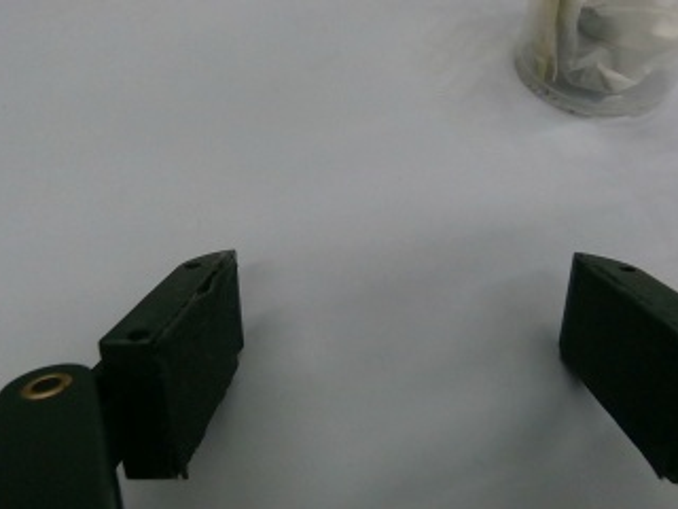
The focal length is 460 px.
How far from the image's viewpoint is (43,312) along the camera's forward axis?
0.376 feet

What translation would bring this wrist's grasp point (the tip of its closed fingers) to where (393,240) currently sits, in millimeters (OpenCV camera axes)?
(0, -11, 8)

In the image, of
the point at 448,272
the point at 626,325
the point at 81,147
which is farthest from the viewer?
the point at 81,147

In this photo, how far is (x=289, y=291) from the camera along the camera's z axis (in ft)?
0.376

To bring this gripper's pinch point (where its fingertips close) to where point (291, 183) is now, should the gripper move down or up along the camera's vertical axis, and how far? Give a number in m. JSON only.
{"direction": "up", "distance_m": 0.028}

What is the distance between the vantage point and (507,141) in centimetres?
13.6

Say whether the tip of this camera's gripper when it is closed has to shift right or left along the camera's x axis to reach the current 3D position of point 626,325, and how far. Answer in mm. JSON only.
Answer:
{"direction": "right", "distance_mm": 32}

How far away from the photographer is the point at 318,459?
9.5cm

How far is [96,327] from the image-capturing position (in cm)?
11.2

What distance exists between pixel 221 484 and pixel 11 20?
18.5cm

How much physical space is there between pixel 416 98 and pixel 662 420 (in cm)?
11.3

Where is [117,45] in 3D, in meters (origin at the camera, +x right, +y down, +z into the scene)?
(-0.079, -0.074, 0.166)

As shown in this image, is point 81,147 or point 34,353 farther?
point 81,147

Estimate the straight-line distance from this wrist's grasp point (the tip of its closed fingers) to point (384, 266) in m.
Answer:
0.007

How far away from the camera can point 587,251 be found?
11.7 centimetres

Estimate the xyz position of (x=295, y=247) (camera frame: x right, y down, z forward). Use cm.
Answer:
(-1.1, -0.2, 12.1)

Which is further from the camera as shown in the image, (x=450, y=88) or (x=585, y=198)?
(x=450, y=88)

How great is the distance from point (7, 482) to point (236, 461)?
5.3 centimetres

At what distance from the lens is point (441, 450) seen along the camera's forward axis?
9.5 cm

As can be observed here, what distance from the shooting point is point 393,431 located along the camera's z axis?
0.097 metres

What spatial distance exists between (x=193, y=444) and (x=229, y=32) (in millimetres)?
146

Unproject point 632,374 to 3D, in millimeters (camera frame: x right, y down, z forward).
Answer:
(47, 19, 71)

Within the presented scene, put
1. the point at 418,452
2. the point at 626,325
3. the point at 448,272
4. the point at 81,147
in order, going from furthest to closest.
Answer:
the point at 81,147, the point at 448,272, the point at 418,452, the point at 626,325

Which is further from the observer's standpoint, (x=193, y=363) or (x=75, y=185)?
(x=75, y=185)

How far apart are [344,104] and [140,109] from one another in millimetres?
65

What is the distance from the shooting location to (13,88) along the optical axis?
0.513 ft

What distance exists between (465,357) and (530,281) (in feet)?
0.088
